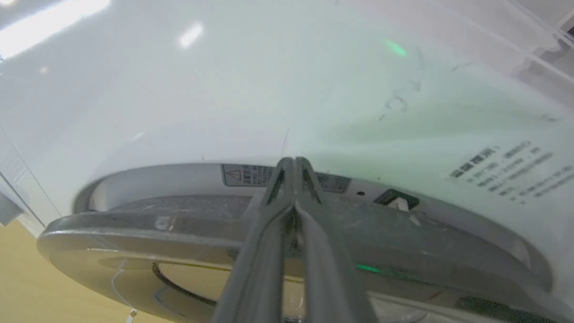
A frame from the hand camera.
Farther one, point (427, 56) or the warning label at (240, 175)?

The warning label at (240, 175)

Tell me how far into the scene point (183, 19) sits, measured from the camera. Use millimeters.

76 mm

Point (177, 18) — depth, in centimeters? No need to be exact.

8 cm

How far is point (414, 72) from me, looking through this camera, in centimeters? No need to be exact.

8 cm

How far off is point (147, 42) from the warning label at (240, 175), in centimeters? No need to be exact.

9 cm

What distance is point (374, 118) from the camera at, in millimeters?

94 mm

